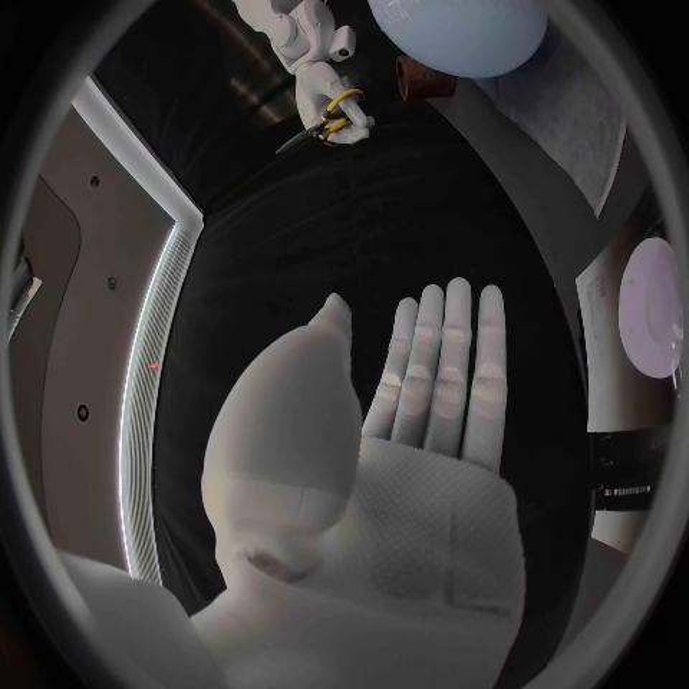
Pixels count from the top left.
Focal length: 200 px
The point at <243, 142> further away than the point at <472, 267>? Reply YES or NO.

YES

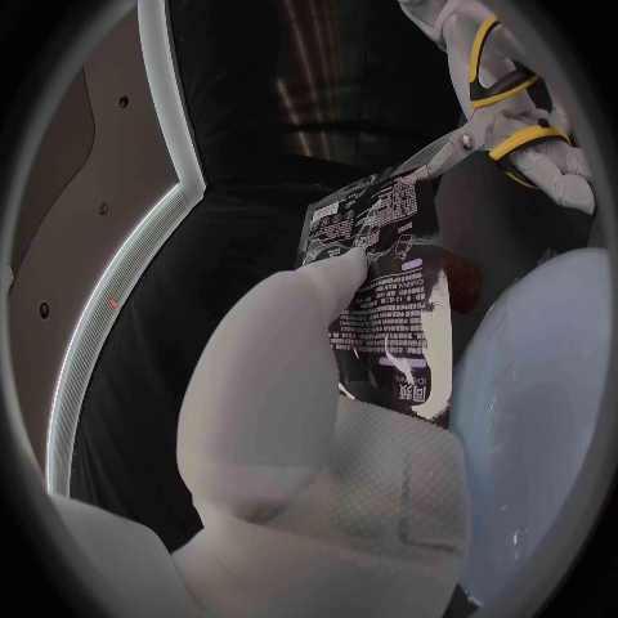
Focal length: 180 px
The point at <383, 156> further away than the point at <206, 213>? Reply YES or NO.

NO

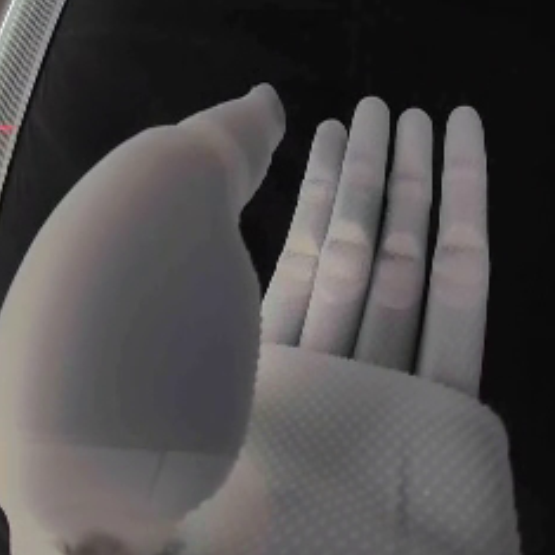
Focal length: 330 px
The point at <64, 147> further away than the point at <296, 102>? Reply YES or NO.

YES

